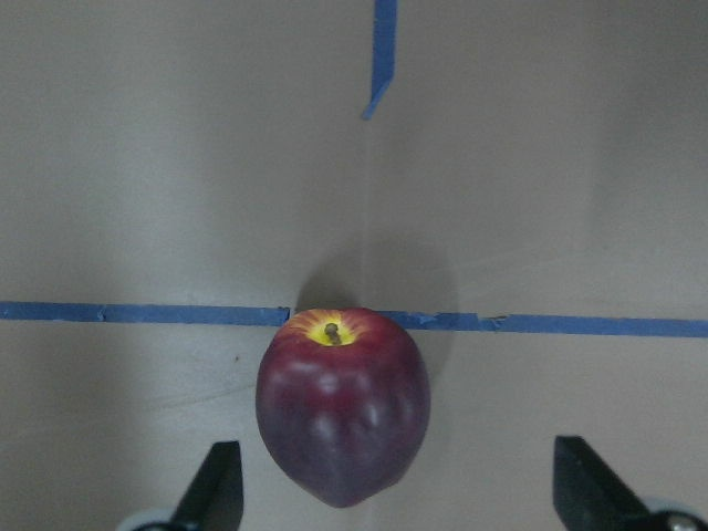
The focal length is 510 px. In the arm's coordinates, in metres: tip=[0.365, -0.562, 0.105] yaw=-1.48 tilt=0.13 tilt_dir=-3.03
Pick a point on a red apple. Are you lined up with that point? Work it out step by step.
Red apple: pixel (343, 392)
Spot straight below the gripper: (385, 383)
Error right in the picture ≈ -0.016 m
Error up in the picture ≈ -0.002 m
Picture right, in the arm's axes = (cos(yaw), sin(yaw)) = (cos(-1.48), sin(-1.48)) = (0.091, -0.996)
Picture up, in the arm's axes = (-sin(yaw), cos(yaw)) = (0.996, 0.091)
Move = error right * picture right + error up * picture up = -0.016 * (0.091, -0.996) + (-0.002) * (0.996, 0.091) = (-0.003, 0.016) m
New position = tip + move = (0.365, -0.562) + (-0.003, 0.016) = (0.362, -0.546) m
Length of the move = sqrt((-0.003)^2 + 0.016^2) = 0.016 m
Lined up (within 0.02 m)? 0.016 < 0.02, so yes
